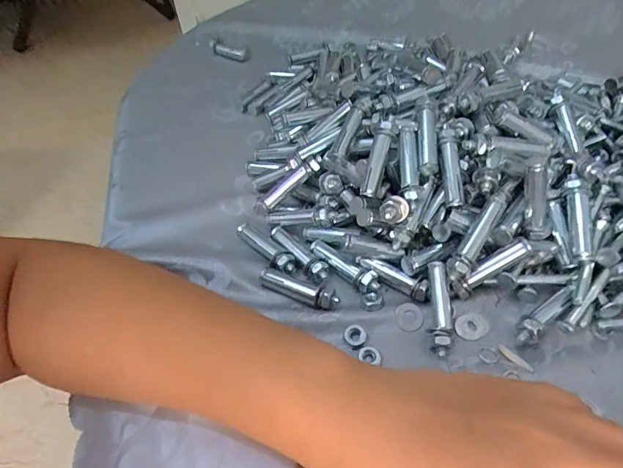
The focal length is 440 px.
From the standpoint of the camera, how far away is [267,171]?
35.3 centimetres

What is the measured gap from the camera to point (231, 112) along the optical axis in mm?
427

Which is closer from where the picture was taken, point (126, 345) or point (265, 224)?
point (126, 345)

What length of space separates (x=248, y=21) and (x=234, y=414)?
1.658ft

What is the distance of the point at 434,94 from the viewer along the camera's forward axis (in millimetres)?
307

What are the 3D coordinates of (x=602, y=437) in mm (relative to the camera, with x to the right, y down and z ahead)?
(108, 76, 163)

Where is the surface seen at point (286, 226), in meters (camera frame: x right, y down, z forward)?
(-0.018, -0.006, 0.316)

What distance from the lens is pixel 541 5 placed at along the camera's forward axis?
51.9 centimetres

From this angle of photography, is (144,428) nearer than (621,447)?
No

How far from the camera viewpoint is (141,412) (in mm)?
241

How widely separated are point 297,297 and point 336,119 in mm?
135

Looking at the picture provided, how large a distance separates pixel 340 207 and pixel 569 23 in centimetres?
38.5

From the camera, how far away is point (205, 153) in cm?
38.2

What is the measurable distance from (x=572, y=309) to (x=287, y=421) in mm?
181

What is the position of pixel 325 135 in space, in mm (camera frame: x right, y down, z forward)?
(10, -73, 324)

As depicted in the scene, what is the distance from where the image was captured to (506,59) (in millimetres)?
437

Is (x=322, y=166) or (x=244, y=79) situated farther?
(x=244, y=79)

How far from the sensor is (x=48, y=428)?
3.279 ft

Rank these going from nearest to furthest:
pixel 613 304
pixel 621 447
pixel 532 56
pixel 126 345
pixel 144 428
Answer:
pixel 621 447 < pixel 126 345 < pixel 144 428 < pixel 613 304 < pixel 532 56

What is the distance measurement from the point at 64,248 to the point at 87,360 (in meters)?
0.082

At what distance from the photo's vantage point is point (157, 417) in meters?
0.240

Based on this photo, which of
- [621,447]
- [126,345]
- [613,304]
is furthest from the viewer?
[613,304]

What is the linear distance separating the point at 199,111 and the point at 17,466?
967mm
